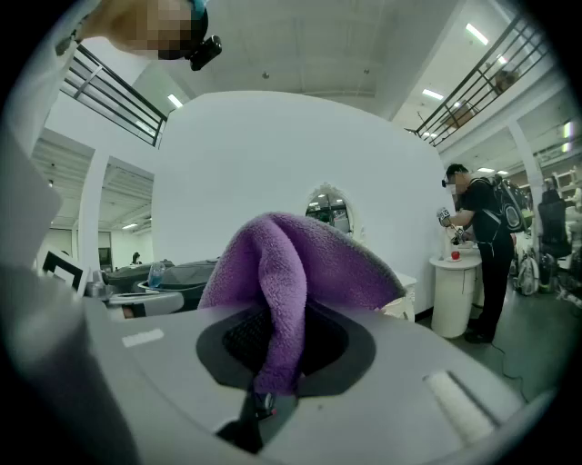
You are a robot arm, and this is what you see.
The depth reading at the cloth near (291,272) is 0.09 metres.
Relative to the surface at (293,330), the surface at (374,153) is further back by 1.18 metres.
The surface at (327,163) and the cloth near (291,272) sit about 1.40 metres from each other.
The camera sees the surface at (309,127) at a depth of 1.32 metres.
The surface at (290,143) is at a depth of 1.31 metres.
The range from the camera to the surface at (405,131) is 1.29 metres.
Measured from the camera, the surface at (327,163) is 1.26 metres away.
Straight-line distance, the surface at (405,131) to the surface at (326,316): 2.35 metres.
